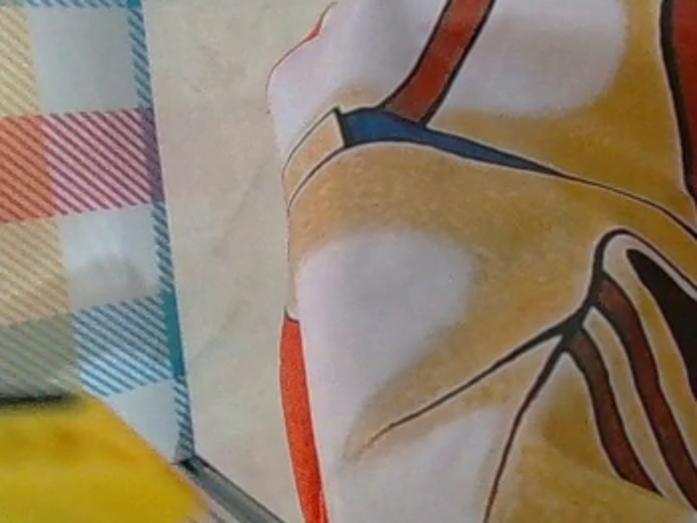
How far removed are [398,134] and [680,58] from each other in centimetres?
3.1

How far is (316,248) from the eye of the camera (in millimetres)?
83

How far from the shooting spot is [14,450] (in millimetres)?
166

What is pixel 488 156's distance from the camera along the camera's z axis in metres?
0.085

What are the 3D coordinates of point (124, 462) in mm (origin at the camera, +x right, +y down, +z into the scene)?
(-46, 41, 159)

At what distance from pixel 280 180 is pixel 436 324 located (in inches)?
17.44

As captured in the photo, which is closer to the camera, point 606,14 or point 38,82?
point 606,14

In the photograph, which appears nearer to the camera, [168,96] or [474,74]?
[474,74]

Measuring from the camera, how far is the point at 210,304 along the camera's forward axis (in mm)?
633

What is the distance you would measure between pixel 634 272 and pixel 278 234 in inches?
17.82

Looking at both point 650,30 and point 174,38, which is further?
point 174,38

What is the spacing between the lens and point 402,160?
86mm

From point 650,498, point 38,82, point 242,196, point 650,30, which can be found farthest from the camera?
point 38,82

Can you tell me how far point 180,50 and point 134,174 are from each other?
16.7 centimetres

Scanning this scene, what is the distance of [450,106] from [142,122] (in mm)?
675

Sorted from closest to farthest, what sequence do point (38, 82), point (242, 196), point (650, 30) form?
1. point (650, 30)
2. point (242, 196)
3. point (38, 82)

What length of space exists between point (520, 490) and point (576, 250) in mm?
25

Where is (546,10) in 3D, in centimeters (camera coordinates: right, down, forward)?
(2.3, -2.9, 9.1)

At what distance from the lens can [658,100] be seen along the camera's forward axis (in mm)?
85

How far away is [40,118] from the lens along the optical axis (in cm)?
67.3

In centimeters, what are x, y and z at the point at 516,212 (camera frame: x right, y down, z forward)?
(1.7, -0.5, 8.0)

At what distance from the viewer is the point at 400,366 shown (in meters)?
0.071

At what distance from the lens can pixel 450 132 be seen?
0.088m
